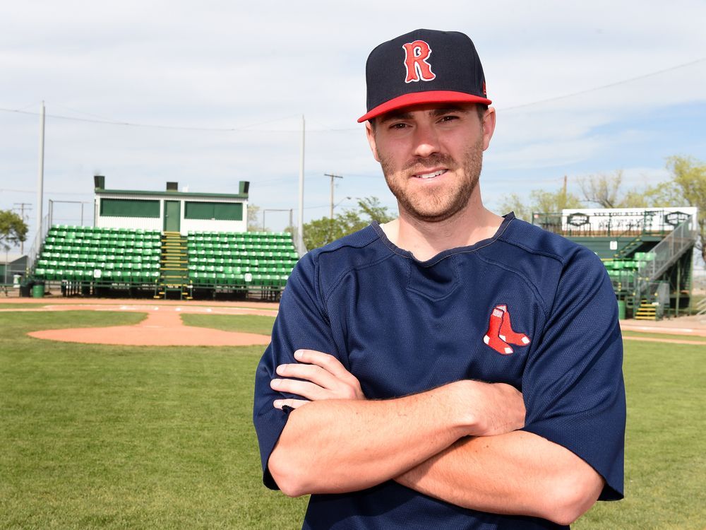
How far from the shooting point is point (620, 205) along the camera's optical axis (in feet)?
212

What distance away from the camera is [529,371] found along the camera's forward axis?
80.7 inches

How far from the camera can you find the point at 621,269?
107 ft

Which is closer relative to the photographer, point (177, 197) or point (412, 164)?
point (412, 164)

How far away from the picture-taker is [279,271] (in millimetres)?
35938

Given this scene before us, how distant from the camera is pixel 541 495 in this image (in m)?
1.90

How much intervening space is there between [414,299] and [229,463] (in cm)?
499

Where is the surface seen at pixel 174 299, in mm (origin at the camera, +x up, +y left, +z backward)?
(-1672, 8704, -34156)

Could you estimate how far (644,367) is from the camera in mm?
13953

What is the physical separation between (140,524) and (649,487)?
433cm

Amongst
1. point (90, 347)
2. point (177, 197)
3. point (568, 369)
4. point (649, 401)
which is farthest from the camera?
point (177, 197)

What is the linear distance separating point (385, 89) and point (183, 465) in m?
5.13

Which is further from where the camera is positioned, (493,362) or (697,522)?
(697,522)

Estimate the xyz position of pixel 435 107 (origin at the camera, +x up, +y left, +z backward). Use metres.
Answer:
(0.48, -0.25, -2.13)

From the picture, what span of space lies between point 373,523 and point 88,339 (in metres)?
14.9

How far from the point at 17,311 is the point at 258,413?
23.6m

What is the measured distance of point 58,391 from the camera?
951 centimetres

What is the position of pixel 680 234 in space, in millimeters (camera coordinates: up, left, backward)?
(1429, -15616, -33312)

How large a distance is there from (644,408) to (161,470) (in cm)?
672

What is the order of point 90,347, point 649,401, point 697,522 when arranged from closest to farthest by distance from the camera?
point 697,522, point 649,401, point 90,347

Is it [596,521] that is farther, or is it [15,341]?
[15,341]

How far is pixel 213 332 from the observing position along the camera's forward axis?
1833 cm

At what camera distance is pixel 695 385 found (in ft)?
39.4
